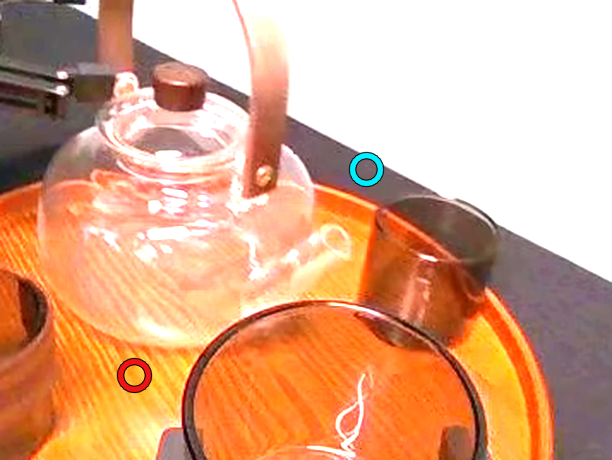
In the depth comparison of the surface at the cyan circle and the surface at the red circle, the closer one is the surface at the red circle.
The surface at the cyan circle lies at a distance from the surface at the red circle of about 286 mm.
